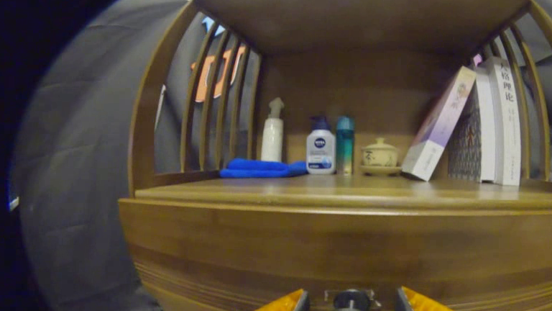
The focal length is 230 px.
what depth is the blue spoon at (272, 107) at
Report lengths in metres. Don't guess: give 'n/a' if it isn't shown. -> n/a
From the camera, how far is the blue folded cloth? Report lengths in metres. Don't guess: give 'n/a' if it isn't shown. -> 0.411m
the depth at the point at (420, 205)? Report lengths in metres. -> 0.131m
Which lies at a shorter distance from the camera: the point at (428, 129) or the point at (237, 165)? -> The point at (428, 129)
